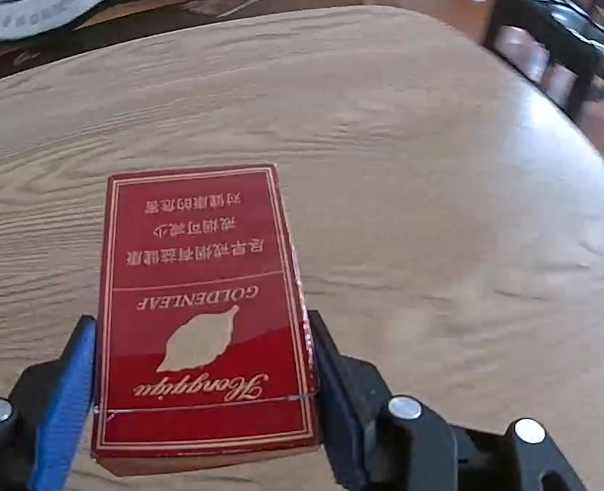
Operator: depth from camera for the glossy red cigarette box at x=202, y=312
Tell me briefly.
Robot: 10.7 centimetres from the camera.
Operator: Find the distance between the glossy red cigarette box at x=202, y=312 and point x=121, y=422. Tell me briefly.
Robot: Roughly 3.4 centimetres in a straight line.
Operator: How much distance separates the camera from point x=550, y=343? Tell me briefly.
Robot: That's 22.1 centimetres.
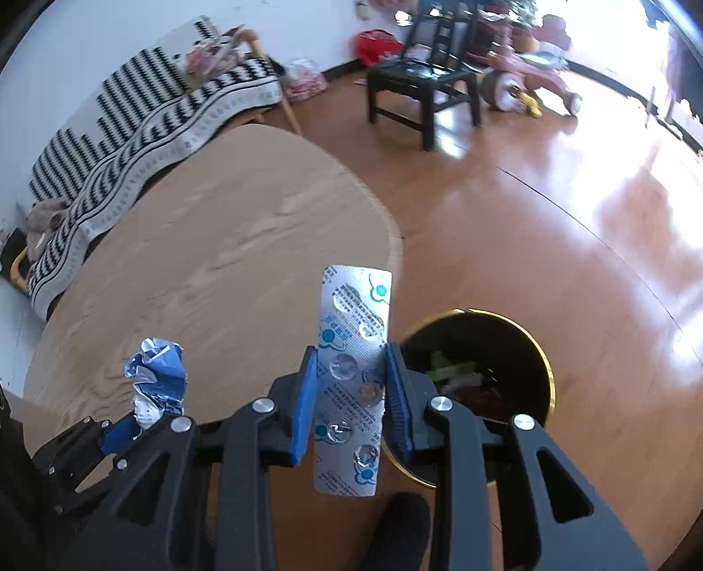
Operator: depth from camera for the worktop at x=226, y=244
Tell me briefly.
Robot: 26.6 centimetres from the camera.
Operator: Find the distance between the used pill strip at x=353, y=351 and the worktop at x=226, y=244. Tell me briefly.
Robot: Roughly 21.3 centimetres in a straight line.
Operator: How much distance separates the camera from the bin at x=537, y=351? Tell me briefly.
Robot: That's 29.9 centimetres.
